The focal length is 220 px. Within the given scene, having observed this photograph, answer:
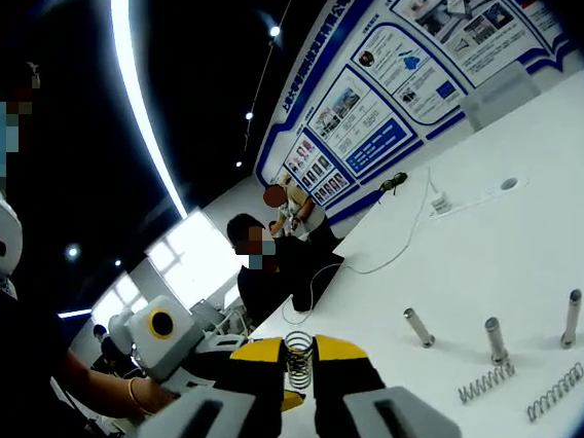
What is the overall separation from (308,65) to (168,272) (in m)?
4.63

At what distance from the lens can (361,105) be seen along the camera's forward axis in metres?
2.10

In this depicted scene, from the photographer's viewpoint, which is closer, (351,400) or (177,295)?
(351,400)

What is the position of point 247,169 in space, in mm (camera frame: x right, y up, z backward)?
(-1088, 1221, -5101)

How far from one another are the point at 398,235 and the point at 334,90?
233.0 cm

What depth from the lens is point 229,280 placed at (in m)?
4.42

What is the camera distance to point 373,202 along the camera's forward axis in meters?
2.96

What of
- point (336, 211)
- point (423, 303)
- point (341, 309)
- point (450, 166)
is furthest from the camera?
point (336, 211)

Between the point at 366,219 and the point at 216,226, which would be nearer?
the point at 366,219

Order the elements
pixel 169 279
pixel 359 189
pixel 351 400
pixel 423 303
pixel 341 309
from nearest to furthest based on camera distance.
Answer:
1. pixel 351 400
2. pixel 423 303
3. pixel 341 309
4. pixel 359 189
5. pixel 169 279

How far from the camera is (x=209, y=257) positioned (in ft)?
14.52

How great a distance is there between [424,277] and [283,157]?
12.405ft

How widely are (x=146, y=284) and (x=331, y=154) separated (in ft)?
14.81

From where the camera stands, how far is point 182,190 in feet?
13.29

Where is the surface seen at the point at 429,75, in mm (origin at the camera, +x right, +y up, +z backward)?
(1197, 1326, -1325)

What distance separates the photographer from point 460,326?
15.8 centimetres

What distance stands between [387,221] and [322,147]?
8.412ft

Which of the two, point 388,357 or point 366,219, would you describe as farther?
point 366,219

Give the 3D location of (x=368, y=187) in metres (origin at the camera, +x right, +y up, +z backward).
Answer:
(1.057, 0.448, -2.855)

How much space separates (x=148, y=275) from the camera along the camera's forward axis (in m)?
3.91

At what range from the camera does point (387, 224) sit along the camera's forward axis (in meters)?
0.63

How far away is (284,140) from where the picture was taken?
349.4 centimetres

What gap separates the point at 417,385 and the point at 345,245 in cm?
66.8
